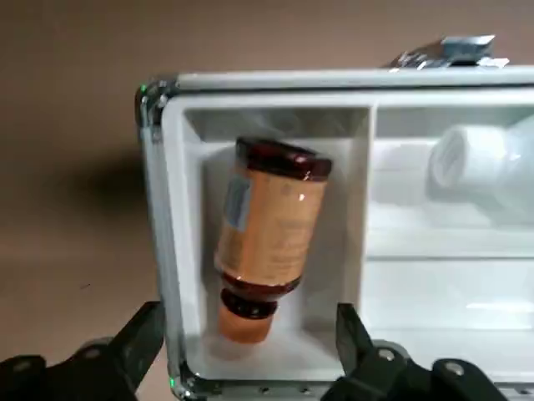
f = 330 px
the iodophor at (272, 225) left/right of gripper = right
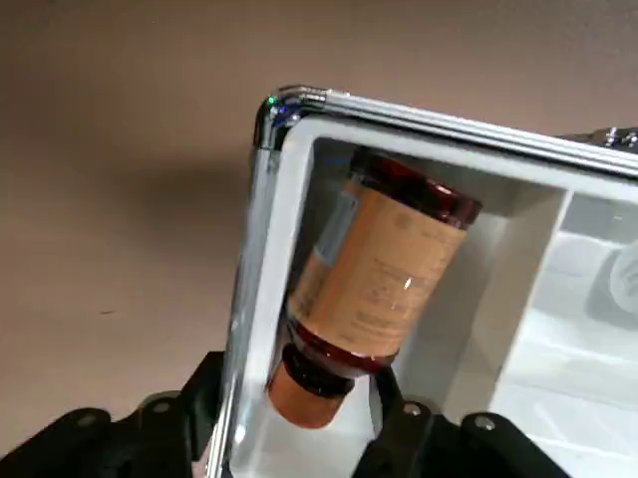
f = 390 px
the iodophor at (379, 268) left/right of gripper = right
